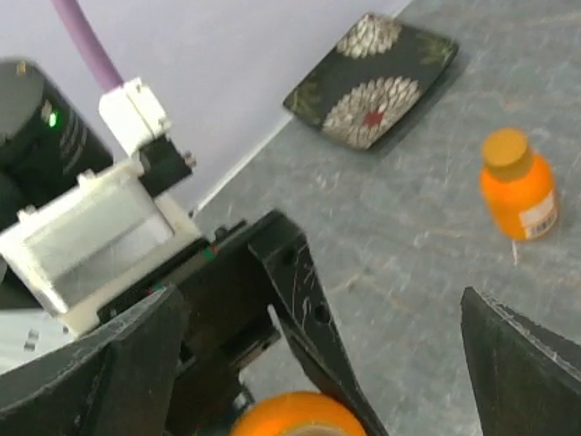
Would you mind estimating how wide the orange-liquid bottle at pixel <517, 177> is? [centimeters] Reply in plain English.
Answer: To fit around the orange-liquid bottle at pixel <517, 177>, the fingers should spread 6.2cm.
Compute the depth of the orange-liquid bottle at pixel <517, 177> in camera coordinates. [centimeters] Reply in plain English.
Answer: The orange-liquid bottle at pixel <517, 177> sits 46.7cm from the camera.
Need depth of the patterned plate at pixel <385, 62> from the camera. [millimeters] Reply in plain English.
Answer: The camera sees the patterned plate at pixel <385, 62> at a depth of 745mm.
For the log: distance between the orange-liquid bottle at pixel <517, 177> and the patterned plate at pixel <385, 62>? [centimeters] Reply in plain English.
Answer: A straight line from the orange-liquid bottle at pixel <517, 177> to the patterned plate at pixel <385, 62> would be 34.2cm long.
